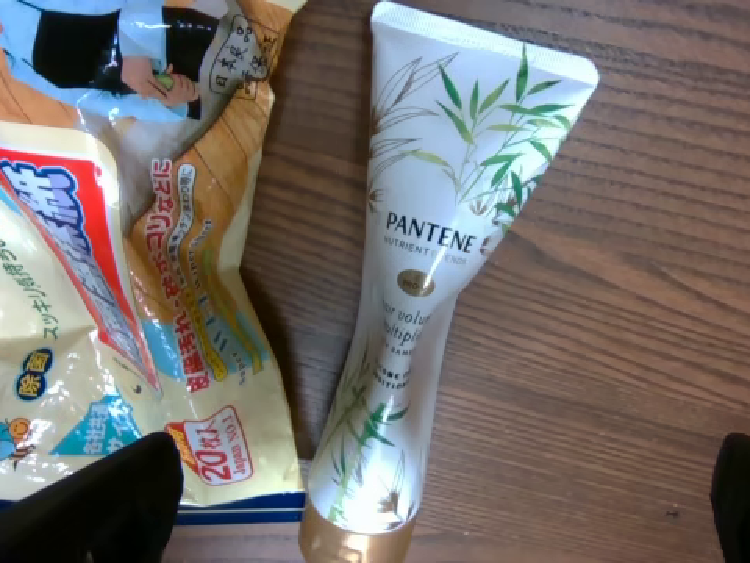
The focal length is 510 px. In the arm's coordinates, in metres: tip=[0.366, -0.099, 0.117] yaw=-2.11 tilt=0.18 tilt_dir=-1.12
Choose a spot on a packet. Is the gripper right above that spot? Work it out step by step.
Packet: at (103, 96)
Spot straight below the gripper: (413, 321)
Gap right in the image ≈ -0.083 m
Gap up in the image ≈ 0.066 m
Image right, in the arm's axes = (cos(yaw), sin(yaw)) = (cos(-2.11), sin(-2.11)) = (-0.513, -0.858)
Image up, in the arm's axes = (-sin(yaw), cos(yaw)) = (0.858, -0.513)
Move = gap right * image right + gap up * image up = -0.083 * (-0.513, -0.858) + 0.066 * (0.858, -0.513) = (0.099, 0.037) m
New position = tip + move = (0.366, -0.099) + (0.099, 0.037) = (0.465, -0.062) m
Distance to move = sqrt(0.099^2 + 0.037^2) = 0.106 m
Lined up (within 0.02 m)? 0.106 >= 0.02, so no
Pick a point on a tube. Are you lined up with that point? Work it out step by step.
Tube: at (483, 94)
Spot straight below the gripper: (413, 321)
Gap right in the image ≈ 0.024 m
Gap up in the image ≈ 0.069 m
Image right, in the arm's axes = (cos(yaw), sin(yaw)) = (cos(-2.11), sin(-2.11)) = (-0.513, -0.858)
Image up, in the arm's axes = (-sin(yaw), cos(yaw)) = (0.858, -0.513)
Move = gap right * image right + gap up * image up = 0.024 * (-0.513, -0.858) + 0.069 * (0.858, -0.513) = (0.047, -0.056) m
New position = tip + move = (0.366, -0.099) + (0.047, -0.056) = (0.413, -0.155) m
Distance to move = sqrt(0.047^2 + (-0.056)^2) = 0.073 m
Lined up (within 0.02 m)? 0.073 >= 0.02, so no
